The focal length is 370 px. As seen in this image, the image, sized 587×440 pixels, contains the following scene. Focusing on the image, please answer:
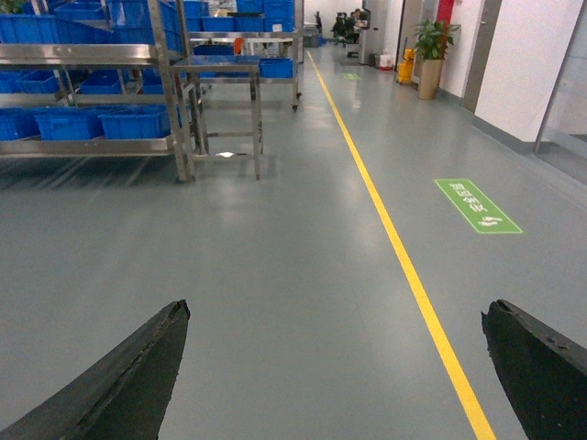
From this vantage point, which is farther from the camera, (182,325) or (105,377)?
(182,325)

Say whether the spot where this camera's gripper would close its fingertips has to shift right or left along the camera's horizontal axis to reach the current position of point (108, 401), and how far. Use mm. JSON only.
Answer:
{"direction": "left", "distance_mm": 43}

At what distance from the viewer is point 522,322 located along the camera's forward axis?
89mm

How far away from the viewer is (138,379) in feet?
0.245

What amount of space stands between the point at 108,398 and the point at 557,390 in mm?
88

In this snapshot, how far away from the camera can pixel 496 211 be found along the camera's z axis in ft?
7.605

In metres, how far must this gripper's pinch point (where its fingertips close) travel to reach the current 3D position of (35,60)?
2.708

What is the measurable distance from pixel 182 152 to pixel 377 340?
1.874 m

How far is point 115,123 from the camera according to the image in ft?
7.659

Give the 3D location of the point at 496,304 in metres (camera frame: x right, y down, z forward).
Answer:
(0.053, 0.021, 0.099)

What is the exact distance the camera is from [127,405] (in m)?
0.072

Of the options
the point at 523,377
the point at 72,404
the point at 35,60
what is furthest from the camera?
the point at 35,60

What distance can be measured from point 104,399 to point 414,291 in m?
1.691

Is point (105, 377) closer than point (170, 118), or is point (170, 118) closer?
point (105, 377)

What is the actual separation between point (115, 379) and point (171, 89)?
2554mm

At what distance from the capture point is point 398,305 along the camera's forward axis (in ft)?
5.139

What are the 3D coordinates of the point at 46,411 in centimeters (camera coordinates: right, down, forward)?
(-4.4, 3.2, 6.4)

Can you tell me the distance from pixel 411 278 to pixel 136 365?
5.756ft

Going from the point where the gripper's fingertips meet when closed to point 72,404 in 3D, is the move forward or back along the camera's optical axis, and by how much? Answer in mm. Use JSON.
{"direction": "back", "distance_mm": 37}

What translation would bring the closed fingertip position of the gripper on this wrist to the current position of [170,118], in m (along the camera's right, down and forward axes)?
(-0.863, -0.741, 2.327)

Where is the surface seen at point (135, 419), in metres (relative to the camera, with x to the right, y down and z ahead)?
(-0.034, 0.039, 0.075)

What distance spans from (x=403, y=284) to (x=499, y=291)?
1.403 feet

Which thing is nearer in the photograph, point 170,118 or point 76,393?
point 76,393

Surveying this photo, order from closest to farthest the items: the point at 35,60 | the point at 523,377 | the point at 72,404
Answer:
1. the point at 72,404
2. the point at 523,377
3. the point at 35,60

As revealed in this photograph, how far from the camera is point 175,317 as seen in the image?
3.60 inches

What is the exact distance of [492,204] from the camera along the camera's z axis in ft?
7.863

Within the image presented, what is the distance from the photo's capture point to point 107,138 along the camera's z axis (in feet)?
7.801
